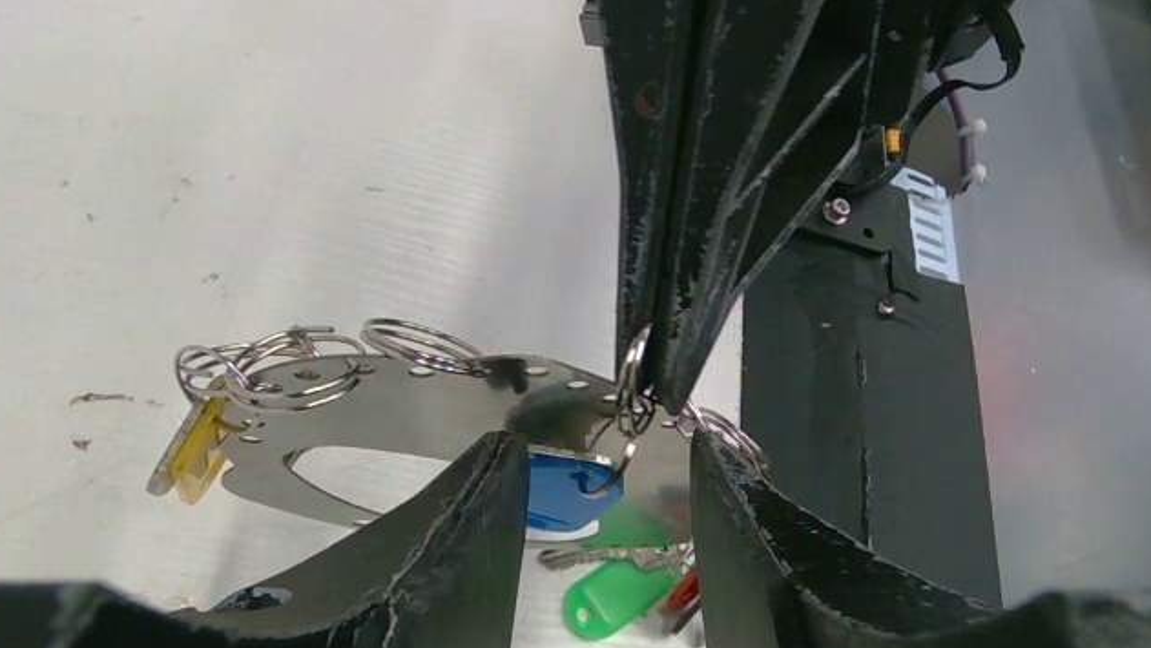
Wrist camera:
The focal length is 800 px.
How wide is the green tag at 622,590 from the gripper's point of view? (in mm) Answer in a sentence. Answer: A grasp on the green tag at 622,590 requires a jaw opening of about 22 millimetres.
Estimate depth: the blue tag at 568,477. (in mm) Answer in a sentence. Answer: The blue tag at 568,477 appears at a camera distance of 159 millimetres.
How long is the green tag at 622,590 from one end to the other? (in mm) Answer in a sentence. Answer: The overall length of the green tag at 622,590 works out to 37 millimetres.
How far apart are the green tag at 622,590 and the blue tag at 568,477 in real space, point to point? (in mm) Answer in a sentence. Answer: The actual distance between the green tag at 622,590 and the blue tag at 568,477 is close to 140 millimetres.
